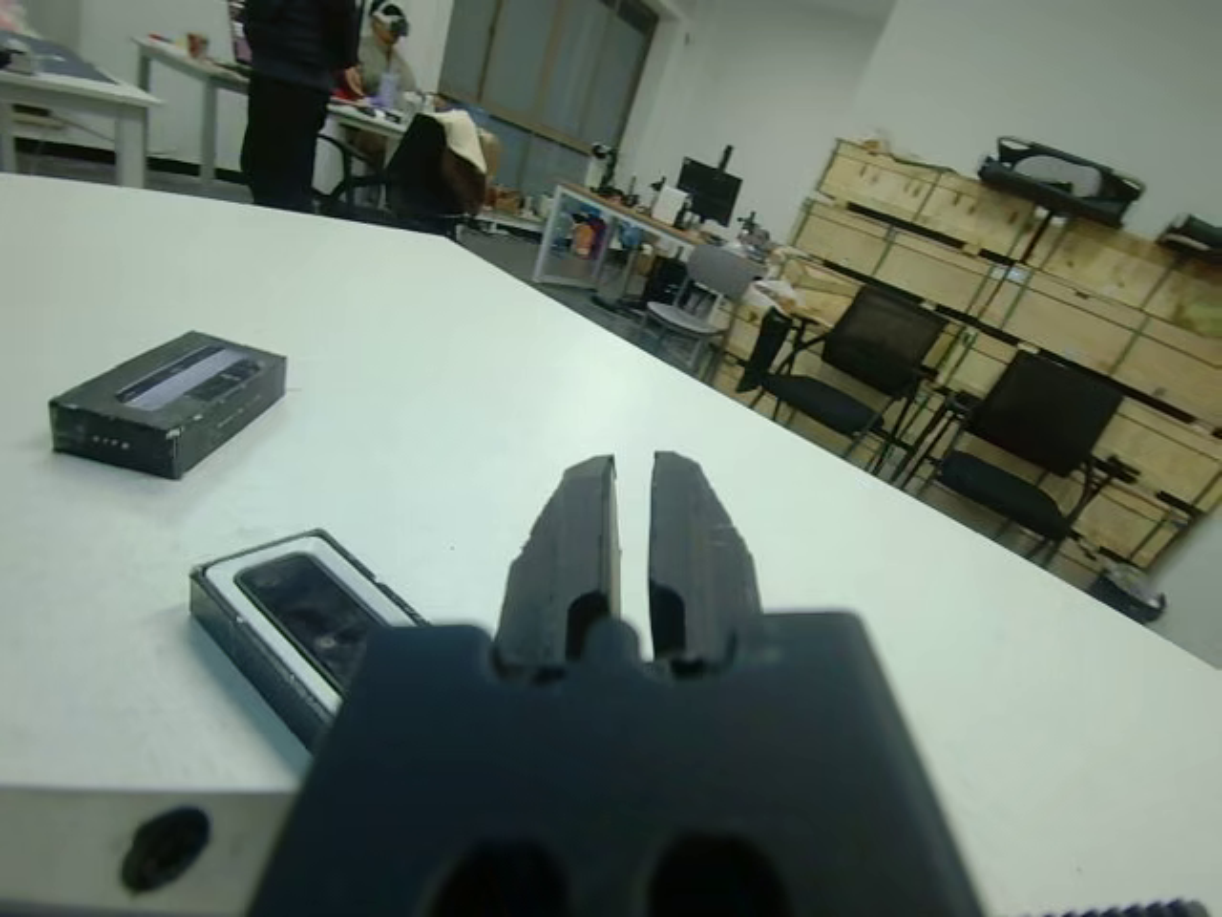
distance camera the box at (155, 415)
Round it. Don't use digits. Twenty-five centimetres
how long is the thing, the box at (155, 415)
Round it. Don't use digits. Eleven centimetres
